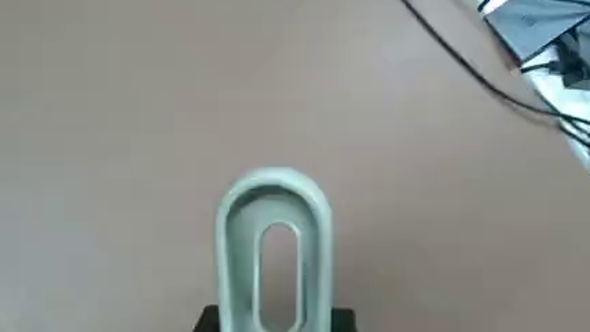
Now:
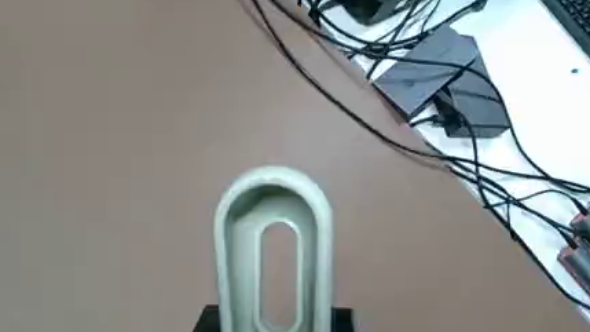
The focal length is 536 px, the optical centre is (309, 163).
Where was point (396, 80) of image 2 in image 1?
[514, 17]
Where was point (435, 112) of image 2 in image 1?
[554, 57]
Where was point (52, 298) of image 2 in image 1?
[114, 235]
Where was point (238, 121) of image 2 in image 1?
[324, 55]
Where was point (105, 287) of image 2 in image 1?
[166, 229]
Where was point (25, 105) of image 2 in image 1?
[97, 23]
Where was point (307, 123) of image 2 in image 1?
[401, 61]
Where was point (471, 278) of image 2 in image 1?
[561, 257]
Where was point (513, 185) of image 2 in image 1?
out of view
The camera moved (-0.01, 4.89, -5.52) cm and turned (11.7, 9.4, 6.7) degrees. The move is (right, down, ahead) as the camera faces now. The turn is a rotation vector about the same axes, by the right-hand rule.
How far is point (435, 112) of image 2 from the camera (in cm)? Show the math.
Match in image 1: (554, 57)
Lens distortion: small
Without the rotation = (554, 57) rotated by (-11.7, -9.4, -6.7) degrees = (443, 150)
Disparity in y = 150 - 112 = 38 px
Pixels from centre = 150 - 163 = -13 px
Depth = (focal length * move down - pixels from centre * move ahead) / disparity = (536 * 4.89 - (-13) * (-5.52)) / 38 = (2621.04 - 71.76) / 38 = 2549.28 / 38 = 67.1 cm
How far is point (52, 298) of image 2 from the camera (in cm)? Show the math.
Match in image 1: (114, 235)
Lens distortion: small
Without the rotation = (114, 235) rotated by (-11.7, -9.4, -6.7) degrees = (10, 394)
Disparity in y = 394 - 298 = 96 px
Pixels from centre = 394 - 163 = 231 px
Depth = (focal length * move down - pixels from centre * move ahead) / disparity = (536 * 4.89 - 231 * (-5.52)) / 96 = (2621.04 - (-1275.12)) / 96 = 3896.16 / 96 = 40.6 cm
